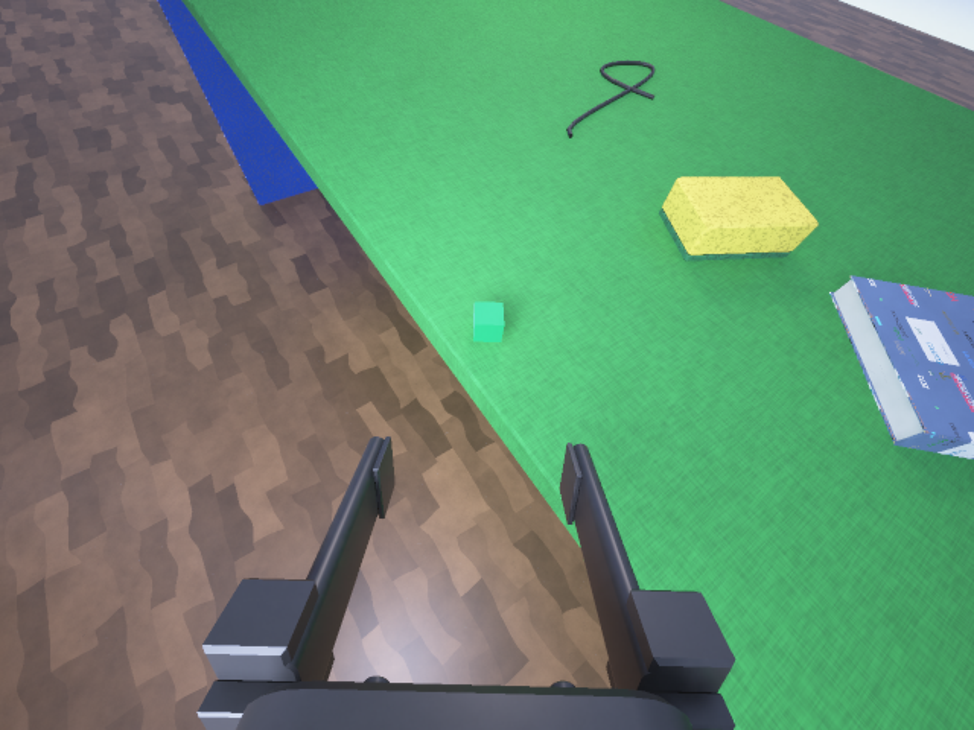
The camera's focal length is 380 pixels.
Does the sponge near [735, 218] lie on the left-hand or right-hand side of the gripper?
It's right for the sponge near [735, 218].
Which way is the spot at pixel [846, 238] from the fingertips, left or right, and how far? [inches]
My estimate is 13.5 inches right.
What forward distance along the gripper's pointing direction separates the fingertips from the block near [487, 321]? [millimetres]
121 millimetres from the fingertips.
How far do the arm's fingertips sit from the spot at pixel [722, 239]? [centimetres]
28.7 centimetres.
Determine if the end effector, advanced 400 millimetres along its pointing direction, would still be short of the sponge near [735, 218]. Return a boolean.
False
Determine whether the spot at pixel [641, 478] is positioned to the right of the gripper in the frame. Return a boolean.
True
